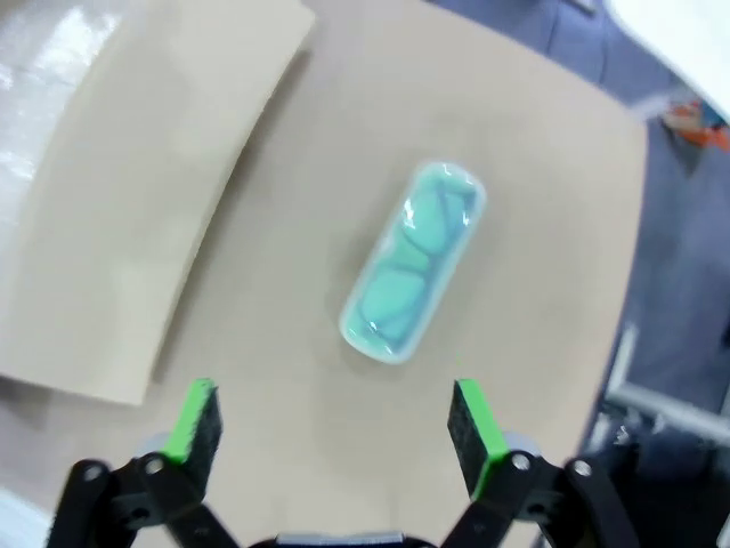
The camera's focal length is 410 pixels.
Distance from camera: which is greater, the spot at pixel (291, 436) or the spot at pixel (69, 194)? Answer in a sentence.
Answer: Of the two, the spot at pixel (291, 436) and the spot at pixel (69, 194), the farther is the spot at pixel (291, 436).
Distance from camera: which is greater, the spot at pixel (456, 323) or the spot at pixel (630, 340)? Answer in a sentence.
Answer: Of the two, the spot at pixel (456, 323) and the spot at pixel (630, 340), the farther is the spot at pixel (630, 340).
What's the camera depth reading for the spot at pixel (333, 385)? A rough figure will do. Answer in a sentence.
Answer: The spot at pixel (333, 385) is at a depth of 13 in.
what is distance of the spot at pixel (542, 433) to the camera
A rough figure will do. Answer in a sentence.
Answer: From where the picture was taken, the spot at pixel (542, 433) is about 14 in away.
